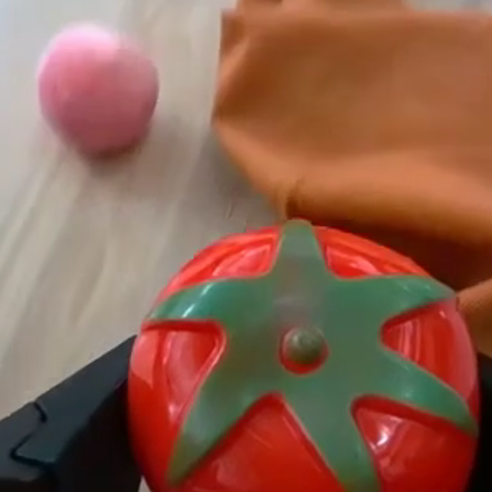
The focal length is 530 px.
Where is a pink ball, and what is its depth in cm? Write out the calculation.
Position in the image: (100, 89)
Edges: (55, 131), (139, 47)
Span in the image = sqrt((139 - 55)^2 + (131 - 47)^2) = 119 px
Real span ≈ 3.2 cm
Depth = focal length * real span / span in the image = 530 * 3.2 / 119 = 14.3 cm
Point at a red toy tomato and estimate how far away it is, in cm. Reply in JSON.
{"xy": [299, 387], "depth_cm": 7.2}
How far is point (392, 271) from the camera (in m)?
0.084
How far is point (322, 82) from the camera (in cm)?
15.6
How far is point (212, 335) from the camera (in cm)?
7.7
